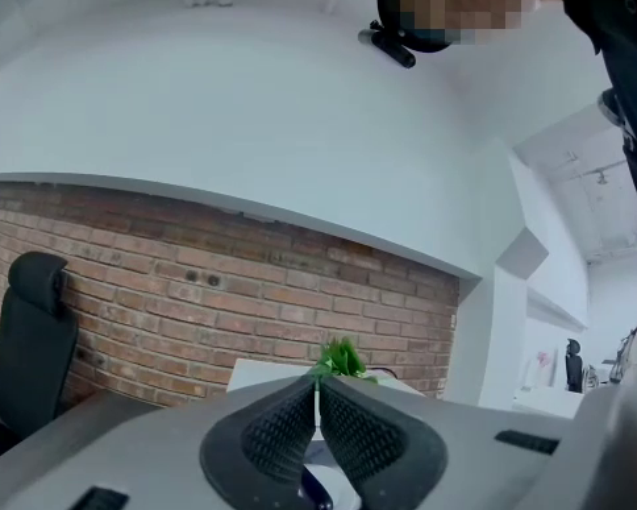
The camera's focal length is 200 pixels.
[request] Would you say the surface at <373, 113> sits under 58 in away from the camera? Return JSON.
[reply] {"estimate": true}
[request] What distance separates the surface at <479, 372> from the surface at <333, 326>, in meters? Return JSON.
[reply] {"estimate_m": 0.681}
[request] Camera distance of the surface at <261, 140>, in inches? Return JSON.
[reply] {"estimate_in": 22.2}
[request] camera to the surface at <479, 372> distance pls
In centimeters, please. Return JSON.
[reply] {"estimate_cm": 61.4}
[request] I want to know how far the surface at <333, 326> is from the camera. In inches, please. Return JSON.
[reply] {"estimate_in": 25.2}
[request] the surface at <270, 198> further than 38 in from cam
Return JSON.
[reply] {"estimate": false}
